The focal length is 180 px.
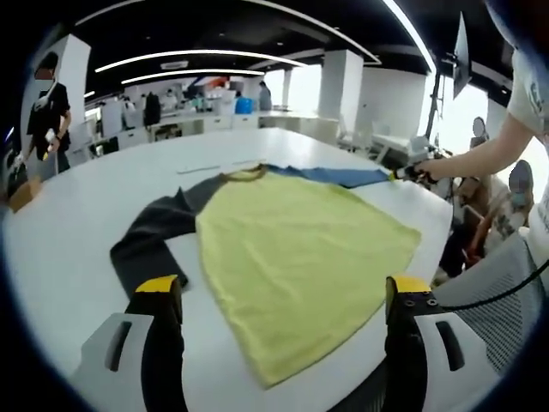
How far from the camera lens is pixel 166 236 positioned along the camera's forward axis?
24.3 centimetres

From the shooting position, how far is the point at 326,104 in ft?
12.33

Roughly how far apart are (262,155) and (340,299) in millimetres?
545

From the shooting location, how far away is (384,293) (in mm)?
187

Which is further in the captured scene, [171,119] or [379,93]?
[379,93]

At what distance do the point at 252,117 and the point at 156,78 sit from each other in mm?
4659

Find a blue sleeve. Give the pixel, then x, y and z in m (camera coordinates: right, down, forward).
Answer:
(335, 178), at (0.151, -0.070, 0.496)

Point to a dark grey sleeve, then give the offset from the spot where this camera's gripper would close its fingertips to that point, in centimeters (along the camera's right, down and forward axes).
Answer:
(155, 232), offset (-19.6, -0.4, 10.9)

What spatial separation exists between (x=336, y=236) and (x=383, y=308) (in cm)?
14.1

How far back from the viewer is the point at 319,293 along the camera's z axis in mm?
192

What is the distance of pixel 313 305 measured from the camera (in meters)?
0.18

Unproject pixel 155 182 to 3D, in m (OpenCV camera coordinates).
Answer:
(-0.343, -0.055, 0.405)

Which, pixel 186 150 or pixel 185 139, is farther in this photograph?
pixel 185 139

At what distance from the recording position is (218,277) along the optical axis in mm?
200

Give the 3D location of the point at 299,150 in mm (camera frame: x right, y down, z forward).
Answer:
(72, -215, 729)

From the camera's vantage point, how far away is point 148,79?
3530mm

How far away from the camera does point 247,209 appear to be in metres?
0.33

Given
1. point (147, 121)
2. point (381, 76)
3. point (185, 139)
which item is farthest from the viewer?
point (381, 76)

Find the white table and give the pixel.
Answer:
[68, 215]

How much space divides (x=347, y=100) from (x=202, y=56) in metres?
4.22
